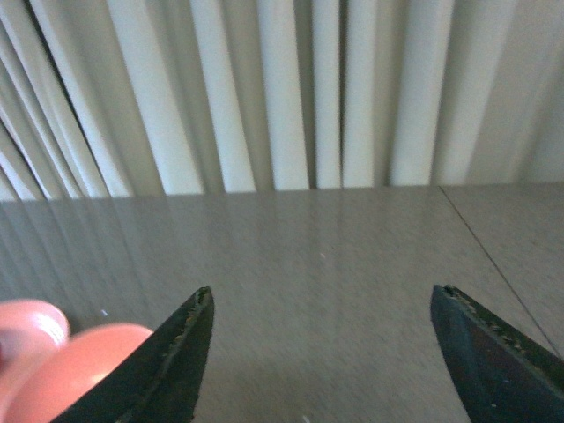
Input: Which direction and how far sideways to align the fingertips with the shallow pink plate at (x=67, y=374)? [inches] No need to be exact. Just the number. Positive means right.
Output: -9
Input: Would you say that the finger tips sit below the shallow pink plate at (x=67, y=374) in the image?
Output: no
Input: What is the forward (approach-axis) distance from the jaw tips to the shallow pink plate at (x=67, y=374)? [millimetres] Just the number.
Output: 147
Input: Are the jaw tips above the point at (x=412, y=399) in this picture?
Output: yes
